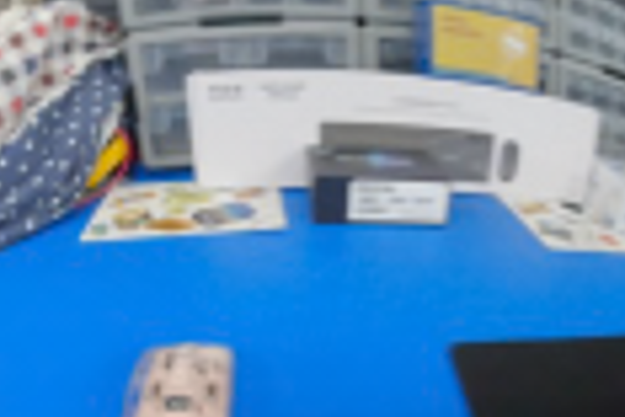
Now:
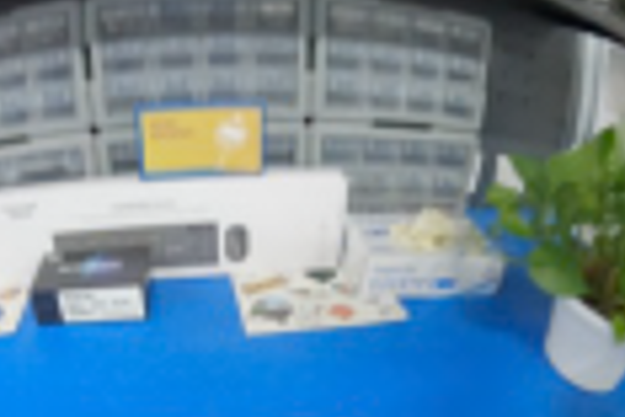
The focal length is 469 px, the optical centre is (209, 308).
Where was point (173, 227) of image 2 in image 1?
[455, 132]
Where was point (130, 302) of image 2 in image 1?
[434, 201]
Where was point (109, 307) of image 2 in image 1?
[409, 205]
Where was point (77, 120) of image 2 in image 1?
[344, 7]
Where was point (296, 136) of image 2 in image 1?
[548, 66]
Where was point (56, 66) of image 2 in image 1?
out of view
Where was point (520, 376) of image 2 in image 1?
out of view
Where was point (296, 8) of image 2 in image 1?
out of view
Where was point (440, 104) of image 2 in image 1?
out of view
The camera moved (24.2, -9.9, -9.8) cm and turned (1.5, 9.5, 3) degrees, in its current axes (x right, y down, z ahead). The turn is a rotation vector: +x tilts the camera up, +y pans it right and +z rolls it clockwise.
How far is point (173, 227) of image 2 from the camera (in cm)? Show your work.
Match in image 1: (455, 132)
Lens distortion: too large to triangulate
Estimated depth ≈ 61.1 cm
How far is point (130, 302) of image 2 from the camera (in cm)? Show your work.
Match in image 1: (434, 201)
Lens distortion: too large to triangulate
Estimated depth ≈ 56.2 cm
